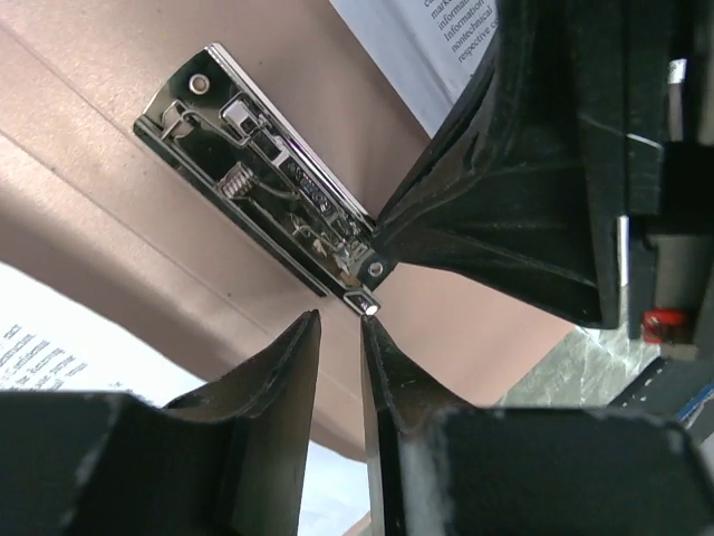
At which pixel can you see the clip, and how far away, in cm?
[262, 184], 14.2 cm

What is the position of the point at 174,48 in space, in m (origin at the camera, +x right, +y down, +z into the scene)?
(-0.050, -0.062, 0.120)

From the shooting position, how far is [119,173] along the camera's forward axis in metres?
0.127

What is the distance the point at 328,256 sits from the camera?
0.522 feet

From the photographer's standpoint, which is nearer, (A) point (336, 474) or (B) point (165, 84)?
(B) point (165, 84)

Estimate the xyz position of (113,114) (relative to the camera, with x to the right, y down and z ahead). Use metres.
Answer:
(-0.068, -0.044, 0.121)

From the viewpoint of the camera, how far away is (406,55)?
5.65 inches

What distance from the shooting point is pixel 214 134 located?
13.2 cm

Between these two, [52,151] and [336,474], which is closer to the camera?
[52,151]

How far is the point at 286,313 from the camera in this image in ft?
0.539

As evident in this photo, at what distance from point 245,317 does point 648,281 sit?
4.86 inches

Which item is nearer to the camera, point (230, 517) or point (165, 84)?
point (230, 517)

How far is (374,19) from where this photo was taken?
0.136 m

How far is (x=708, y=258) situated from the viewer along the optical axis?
0.266 feet

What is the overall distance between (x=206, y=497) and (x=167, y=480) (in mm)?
13

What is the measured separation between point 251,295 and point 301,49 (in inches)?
3.25

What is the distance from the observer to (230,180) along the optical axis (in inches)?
5.44

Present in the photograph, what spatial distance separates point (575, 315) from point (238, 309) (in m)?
0.109
